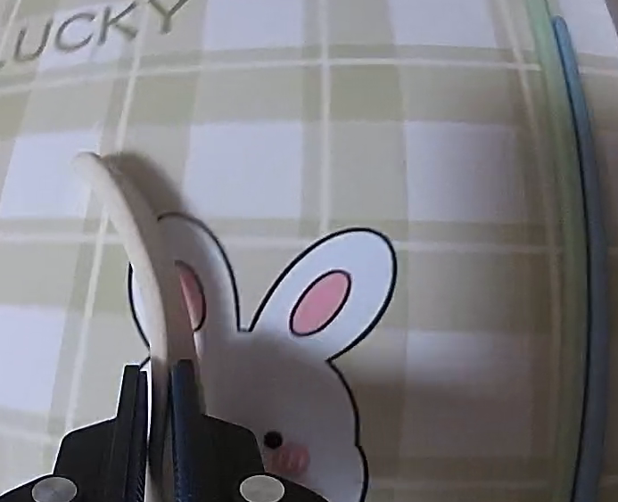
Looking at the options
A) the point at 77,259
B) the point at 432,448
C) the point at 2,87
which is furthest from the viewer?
the point at 2,87

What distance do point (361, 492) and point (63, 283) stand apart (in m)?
0.10

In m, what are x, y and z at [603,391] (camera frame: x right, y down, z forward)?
(0.081, 0.036, 0.130)

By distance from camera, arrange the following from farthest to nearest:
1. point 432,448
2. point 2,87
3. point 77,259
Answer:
point 2,87 → point 77,259 → point 432,448

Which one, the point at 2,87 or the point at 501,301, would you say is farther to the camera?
the point at 2,87

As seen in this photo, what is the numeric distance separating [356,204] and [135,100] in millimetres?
82

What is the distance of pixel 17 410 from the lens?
0.14 metres

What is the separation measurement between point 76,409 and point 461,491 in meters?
0.11

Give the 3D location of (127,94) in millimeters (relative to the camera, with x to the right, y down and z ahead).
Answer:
(-60, -54, 175)

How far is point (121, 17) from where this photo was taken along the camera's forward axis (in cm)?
18.8

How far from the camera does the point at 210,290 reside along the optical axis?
149 mm

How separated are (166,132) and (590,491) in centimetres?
16.3

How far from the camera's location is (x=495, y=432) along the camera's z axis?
13.1 cm

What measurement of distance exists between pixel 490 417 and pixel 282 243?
0.07m

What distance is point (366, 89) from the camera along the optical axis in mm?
167

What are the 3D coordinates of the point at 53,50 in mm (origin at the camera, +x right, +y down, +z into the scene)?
(-95, -79, 186)

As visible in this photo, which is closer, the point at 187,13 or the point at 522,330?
the point at 522,330

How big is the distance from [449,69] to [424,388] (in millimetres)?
97

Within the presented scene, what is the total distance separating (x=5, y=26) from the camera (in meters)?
0.20

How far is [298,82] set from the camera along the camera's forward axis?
17.0cm

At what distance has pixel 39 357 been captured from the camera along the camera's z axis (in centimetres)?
14.5

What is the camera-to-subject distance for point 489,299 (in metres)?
0.14

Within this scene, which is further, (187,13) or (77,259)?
(187,13)
